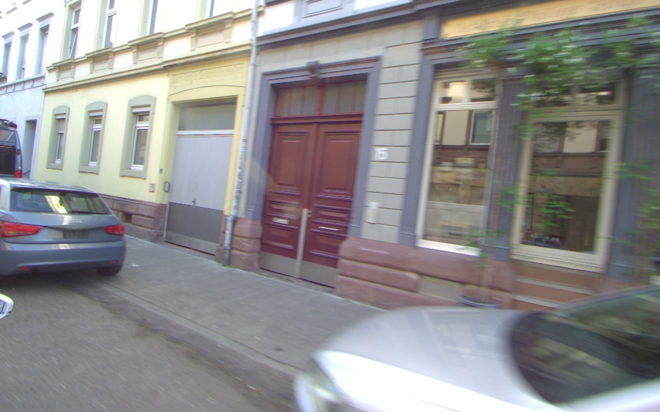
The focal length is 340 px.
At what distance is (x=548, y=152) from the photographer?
833 centimetres

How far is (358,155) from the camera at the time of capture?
606 cm

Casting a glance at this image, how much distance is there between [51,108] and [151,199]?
7731 mm

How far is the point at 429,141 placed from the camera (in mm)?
5382

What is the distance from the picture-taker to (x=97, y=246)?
4943 millimetres

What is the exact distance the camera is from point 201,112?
840cm

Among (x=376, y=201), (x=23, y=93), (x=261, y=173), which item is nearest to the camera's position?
(x=376, y=201)

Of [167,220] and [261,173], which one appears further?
[167,220]

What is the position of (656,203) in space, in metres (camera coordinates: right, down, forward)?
(3.42, -0.12, 3.57)

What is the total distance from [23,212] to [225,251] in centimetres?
324

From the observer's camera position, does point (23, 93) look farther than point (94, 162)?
Yes

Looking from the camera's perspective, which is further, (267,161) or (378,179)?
(267,161)

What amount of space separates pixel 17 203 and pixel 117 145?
20.3 feet

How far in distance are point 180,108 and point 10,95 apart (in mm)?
12463

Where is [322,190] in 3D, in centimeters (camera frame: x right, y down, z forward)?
(-17, -45, 639)

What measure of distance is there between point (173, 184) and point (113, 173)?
8.93 feet

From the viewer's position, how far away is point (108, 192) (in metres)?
10.1

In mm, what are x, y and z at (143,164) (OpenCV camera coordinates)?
(-5665, -1478, 10217)

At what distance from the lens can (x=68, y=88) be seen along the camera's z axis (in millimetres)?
11855

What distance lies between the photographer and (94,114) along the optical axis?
1097 cm

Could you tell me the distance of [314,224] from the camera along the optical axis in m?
6.44

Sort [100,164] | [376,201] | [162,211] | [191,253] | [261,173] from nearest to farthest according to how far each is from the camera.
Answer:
[376,201] < [261,173] < [191,253] < [162,211] < [100,164]

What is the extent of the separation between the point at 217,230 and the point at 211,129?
2.37 metres
